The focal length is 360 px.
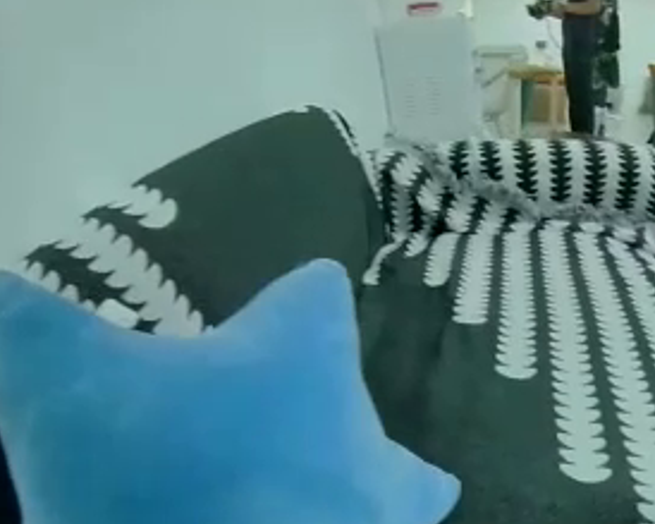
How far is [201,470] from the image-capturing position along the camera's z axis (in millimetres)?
158

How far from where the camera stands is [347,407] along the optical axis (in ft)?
0.679

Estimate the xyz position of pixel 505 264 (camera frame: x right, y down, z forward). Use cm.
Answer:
(28.4, -0.8, 55.8)

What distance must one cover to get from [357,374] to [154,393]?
119 mm

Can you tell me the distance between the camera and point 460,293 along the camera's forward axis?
0.517m

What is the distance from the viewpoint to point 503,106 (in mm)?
1913

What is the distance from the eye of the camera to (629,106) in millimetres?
4322

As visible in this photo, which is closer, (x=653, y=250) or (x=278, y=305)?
(x=278, y=305)

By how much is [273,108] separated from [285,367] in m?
0.576

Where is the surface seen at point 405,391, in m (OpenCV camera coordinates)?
(0.081, 0.143, 0.387)

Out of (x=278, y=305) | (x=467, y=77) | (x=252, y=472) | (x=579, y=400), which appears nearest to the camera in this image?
(x=252, y=472)

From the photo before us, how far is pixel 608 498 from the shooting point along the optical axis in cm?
18.9

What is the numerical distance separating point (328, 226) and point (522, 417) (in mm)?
399

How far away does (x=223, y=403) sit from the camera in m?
0.179

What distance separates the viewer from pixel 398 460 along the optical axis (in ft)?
0.688

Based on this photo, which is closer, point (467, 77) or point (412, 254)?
point (412, 254)

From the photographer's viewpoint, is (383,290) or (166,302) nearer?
(166,302)

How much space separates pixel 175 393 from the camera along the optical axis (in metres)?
0.174

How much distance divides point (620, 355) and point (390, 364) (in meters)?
0.288

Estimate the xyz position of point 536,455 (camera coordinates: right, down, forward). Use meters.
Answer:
(0.181, 0.171, 0.255)

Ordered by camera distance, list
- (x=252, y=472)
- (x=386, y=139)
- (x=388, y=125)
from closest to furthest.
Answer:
(x=252, y=472) → (x=386, y=139) → (x=388, y=125)

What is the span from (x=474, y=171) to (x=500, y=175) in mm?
51

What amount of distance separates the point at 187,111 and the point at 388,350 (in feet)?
1.316
